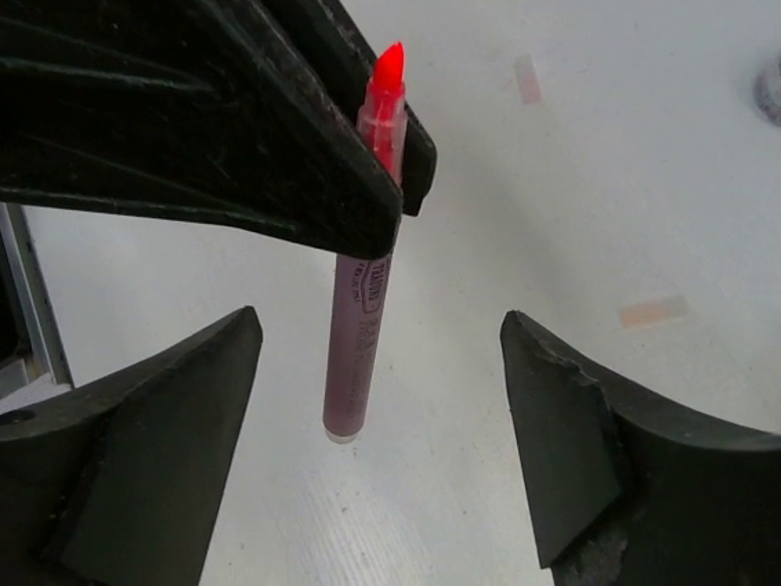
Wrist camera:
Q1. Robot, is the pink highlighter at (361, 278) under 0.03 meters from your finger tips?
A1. no

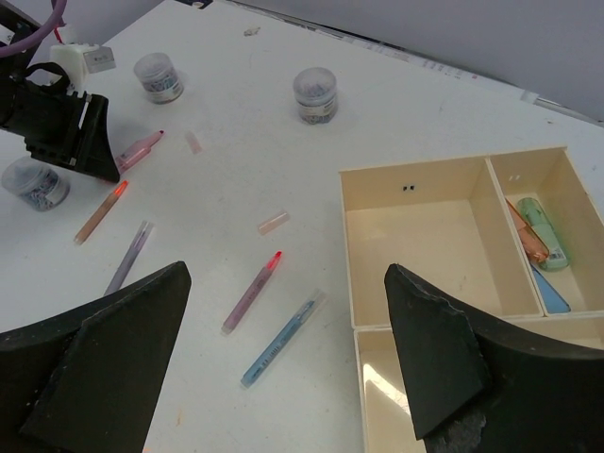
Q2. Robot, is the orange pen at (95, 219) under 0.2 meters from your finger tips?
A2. no

